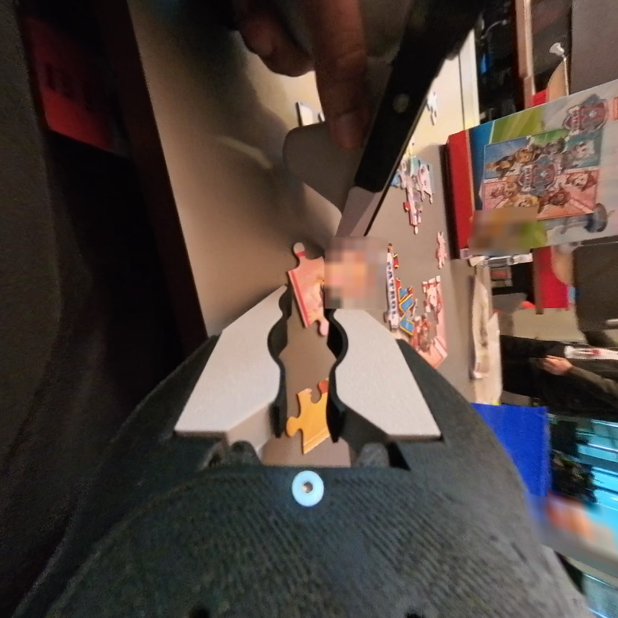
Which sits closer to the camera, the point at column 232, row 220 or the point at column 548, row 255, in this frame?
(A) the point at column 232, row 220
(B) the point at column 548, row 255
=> A
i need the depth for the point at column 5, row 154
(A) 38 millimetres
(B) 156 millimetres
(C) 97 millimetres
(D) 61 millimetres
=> D
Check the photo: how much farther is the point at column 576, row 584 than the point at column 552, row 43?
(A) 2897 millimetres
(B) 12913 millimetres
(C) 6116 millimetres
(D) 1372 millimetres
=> D
